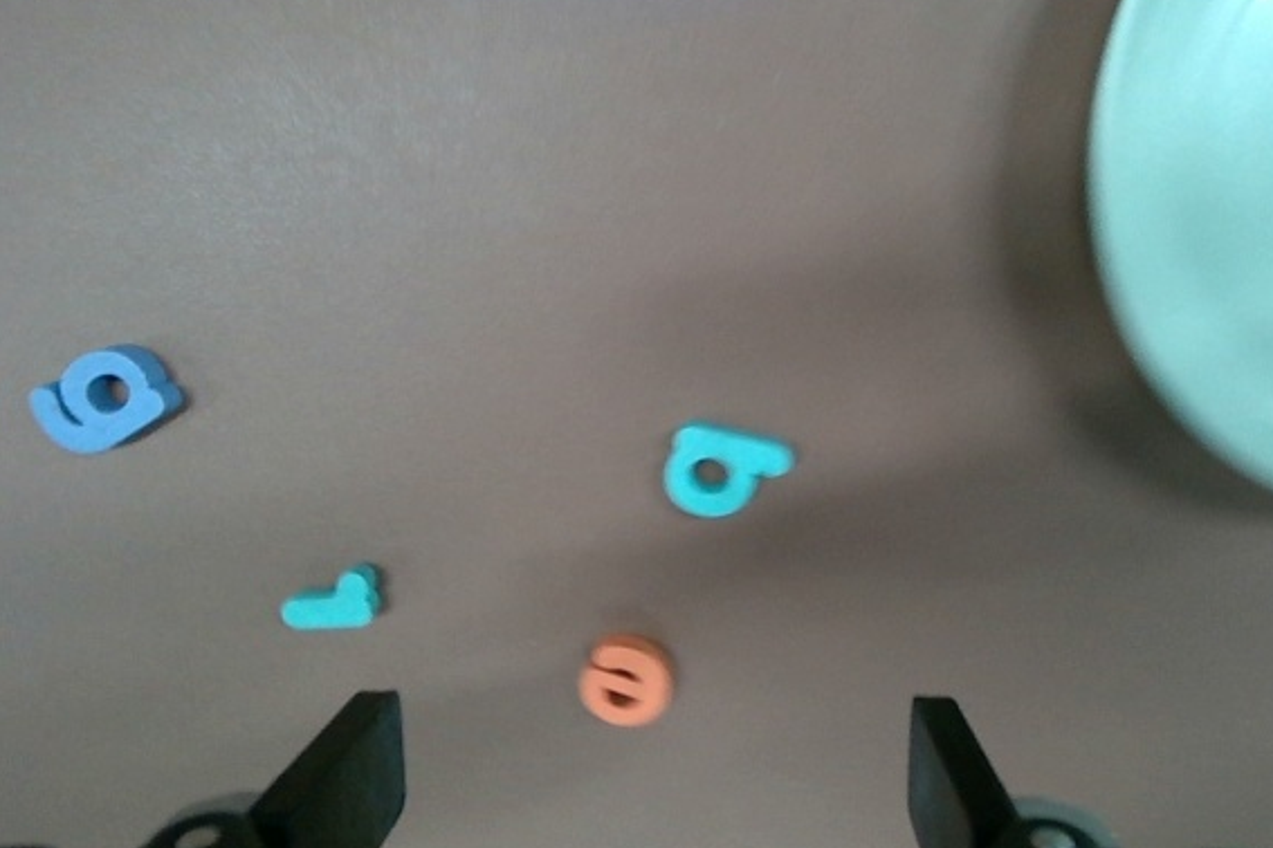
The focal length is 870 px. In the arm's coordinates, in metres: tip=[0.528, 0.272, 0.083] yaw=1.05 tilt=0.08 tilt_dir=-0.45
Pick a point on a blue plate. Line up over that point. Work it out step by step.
Blue plate: pixel (1262, 133)
Spot straight below the gripper: (679, 545)
Error right in the picture ~ 0.155 m
Error up in the picture ~ 0.113 m
Picture right, in the arm's axes = (cos(yaw), sin(yaw)) = (cos(1.05), sin(1.05)) = (0.498, 0.867)
Picture up, in the arm's axes = (-sin(yaw), cos(yaw)) = (-0.867, 0.498)
Move = error right * picture right + error up * picture up = 0.155 * (0.498, 0.867) + 0.113 * (-0.867, 0.498) = (-0.021, 0.191) m
New position = tip + move = (0.528, 0.272) + (-0.021, 0.191) = (0.507, 0.463) m
Distance to move = sqrt((-0.021)**2 + 0.191**2) = 0.192 m
Lined up already (within 0.02 m)? 0.192 >= 0.02, so no
